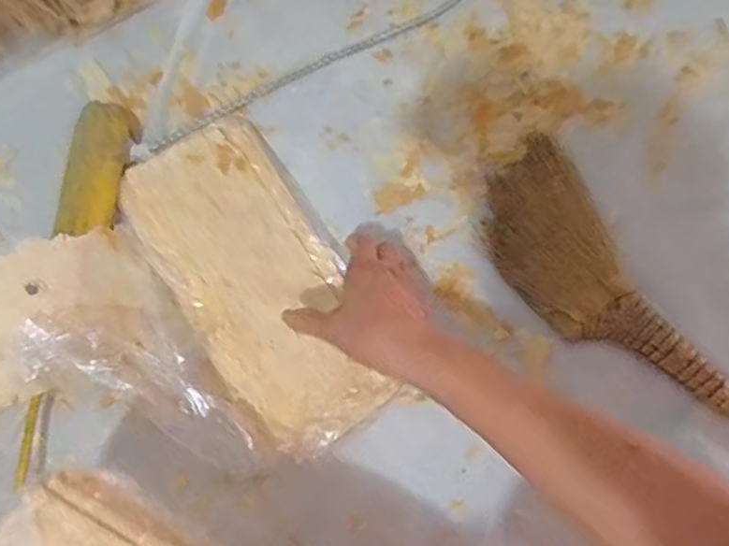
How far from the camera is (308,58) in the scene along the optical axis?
66.1 cm

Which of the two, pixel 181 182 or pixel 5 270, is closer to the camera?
pixel 5 270

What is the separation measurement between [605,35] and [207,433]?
546 mm

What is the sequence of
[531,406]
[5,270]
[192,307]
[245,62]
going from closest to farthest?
[531,406] < [5,270] < [192,307] < [245,62]

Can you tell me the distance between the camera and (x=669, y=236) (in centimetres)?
62.2

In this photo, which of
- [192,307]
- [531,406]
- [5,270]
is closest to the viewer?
[531,406]

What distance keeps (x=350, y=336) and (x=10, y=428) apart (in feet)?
1.197

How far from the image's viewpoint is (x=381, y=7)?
0.671 m

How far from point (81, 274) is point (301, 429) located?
9.21 inches

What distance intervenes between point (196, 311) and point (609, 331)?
37.3 centimetres

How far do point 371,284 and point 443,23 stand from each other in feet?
1.069

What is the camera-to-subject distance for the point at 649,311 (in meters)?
0.594

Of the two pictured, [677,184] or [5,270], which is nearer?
[5,270]

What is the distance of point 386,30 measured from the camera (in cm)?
66.4

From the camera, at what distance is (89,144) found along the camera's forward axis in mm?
595

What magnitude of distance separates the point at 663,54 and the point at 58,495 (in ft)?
2.114

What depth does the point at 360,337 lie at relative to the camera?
461 mm

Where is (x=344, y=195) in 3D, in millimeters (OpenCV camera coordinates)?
(-19, -75, 631)

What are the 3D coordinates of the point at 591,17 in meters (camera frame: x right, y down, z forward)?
(0.232, -0.261, 0.673)

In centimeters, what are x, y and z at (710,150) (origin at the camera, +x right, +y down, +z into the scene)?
(33.2, -11.8, 63.6)

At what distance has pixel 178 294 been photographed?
22.91 inches

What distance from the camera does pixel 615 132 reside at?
639 millimetres

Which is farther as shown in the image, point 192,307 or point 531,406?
point 192,307
